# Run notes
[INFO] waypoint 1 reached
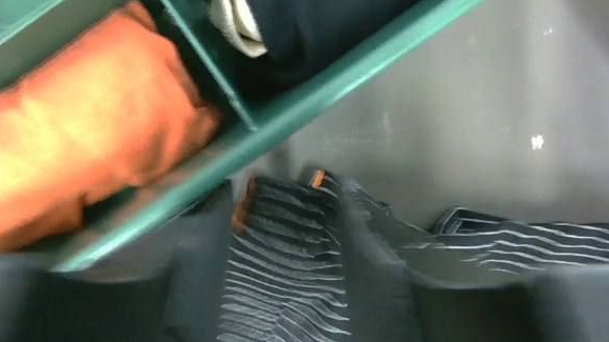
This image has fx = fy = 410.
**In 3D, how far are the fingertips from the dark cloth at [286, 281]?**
4.7 cm

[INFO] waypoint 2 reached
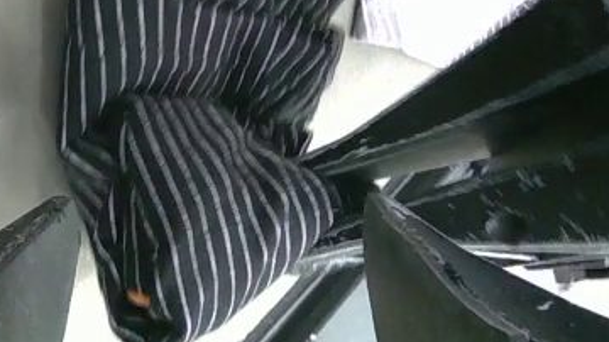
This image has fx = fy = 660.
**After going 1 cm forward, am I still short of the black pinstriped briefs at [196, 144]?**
Yes

